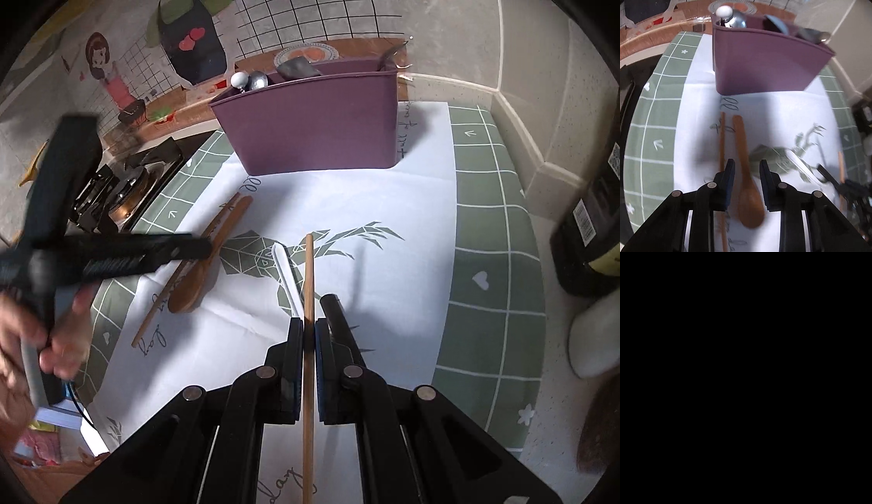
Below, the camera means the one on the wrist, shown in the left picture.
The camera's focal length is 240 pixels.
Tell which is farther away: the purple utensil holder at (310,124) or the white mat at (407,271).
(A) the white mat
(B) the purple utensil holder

B

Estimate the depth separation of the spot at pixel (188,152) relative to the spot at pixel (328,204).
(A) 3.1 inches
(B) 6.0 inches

B

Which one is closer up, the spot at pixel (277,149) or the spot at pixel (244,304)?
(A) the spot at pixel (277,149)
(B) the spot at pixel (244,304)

B

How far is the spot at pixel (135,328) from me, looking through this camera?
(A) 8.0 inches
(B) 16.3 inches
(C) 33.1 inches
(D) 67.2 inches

A

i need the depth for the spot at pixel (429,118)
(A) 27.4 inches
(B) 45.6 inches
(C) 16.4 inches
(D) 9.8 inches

D

